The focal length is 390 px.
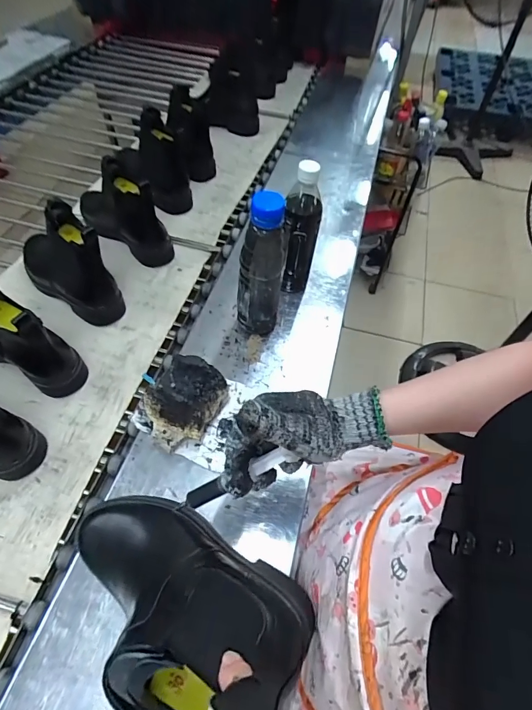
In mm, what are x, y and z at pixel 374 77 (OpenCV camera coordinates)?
(399, -1021, 1430)

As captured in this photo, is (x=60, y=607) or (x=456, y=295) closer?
(x=60, y=607)

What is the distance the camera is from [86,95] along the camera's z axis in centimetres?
120.1

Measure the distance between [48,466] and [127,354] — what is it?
0.196 metres

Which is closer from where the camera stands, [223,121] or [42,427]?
[42,427]

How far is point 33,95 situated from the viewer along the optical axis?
1141 mm

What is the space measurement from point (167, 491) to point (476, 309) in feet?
5.722

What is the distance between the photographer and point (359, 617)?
30.3cm

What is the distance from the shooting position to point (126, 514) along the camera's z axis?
0.391 m

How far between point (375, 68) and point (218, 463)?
4.988 ft

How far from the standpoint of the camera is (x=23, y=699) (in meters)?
0.351

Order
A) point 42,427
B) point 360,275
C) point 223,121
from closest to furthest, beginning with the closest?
1. point 42,427
2. point 223,121
3. point 360,275

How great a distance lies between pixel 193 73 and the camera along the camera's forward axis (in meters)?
1.336

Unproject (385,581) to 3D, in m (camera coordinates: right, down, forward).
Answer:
(0.092, 0.175, 0.300)

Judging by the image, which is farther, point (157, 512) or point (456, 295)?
point (456, 295)

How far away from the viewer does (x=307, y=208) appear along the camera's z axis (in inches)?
23.16

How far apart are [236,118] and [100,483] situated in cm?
98.0

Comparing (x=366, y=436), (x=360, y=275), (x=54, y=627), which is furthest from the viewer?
(x=360, y=275)

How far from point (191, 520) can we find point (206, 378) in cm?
16.4

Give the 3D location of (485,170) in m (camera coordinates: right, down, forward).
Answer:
(1.215, -1.018, 2.147)

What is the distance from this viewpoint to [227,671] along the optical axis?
24.9 centimetres

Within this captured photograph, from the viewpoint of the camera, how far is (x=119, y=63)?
137.0 centimetres

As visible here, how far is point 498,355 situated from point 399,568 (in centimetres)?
20.5
